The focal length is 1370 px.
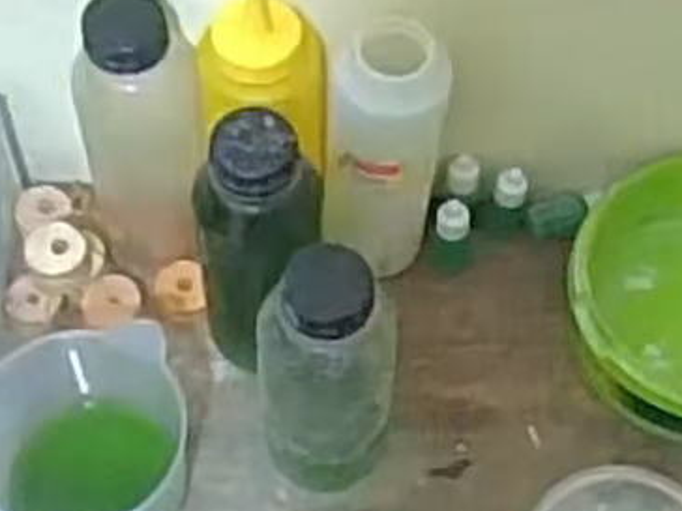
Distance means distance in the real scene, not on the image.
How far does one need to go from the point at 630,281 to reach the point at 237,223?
0.264 meters

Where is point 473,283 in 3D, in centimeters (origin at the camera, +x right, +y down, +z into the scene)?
(7.8, 1.7, 80.6)

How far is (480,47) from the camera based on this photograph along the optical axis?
812 mm

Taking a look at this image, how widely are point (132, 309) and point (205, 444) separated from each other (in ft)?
0.280

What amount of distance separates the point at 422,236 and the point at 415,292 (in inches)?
1.34

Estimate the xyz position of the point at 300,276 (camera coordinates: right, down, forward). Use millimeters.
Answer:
(-17, 9, 588)

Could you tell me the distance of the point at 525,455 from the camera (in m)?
0.747

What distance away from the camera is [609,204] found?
31.35 inches

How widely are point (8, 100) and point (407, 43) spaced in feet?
0.789

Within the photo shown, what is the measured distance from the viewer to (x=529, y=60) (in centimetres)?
81.9

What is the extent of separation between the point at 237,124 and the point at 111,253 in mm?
201

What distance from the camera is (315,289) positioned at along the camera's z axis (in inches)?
23.13

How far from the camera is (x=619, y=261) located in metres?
0.805

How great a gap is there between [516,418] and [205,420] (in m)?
0.173

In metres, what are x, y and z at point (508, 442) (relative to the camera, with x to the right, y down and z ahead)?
(0.093, 0.104, 0.753)

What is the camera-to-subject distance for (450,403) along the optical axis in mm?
769

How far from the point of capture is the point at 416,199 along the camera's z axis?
0.764 meters

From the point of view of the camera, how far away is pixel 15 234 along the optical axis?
78.1cm
